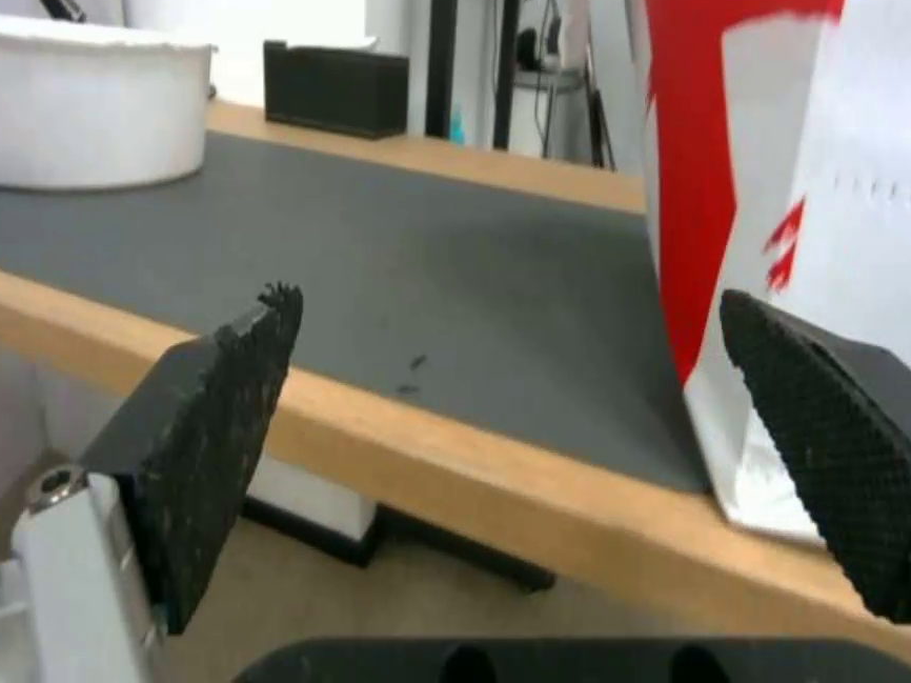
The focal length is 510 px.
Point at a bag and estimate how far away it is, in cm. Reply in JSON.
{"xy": [780, 49], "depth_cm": 16.0}
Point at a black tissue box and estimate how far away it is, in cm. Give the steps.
Pixel: (331, 89)
Edge pixels: (266, 82), (408, 99)
Apparent span = sqrt((408 - 266)**2 + (99 - 82)**2) = 143 px
Real span ~ 22.8 cm
Distance from the camera = focal length * real span / apparent span = 510 * 22.8 / 143 = 81.3 cm
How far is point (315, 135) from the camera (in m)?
0.771
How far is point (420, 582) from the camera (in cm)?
122.0
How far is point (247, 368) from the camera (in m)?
0.107
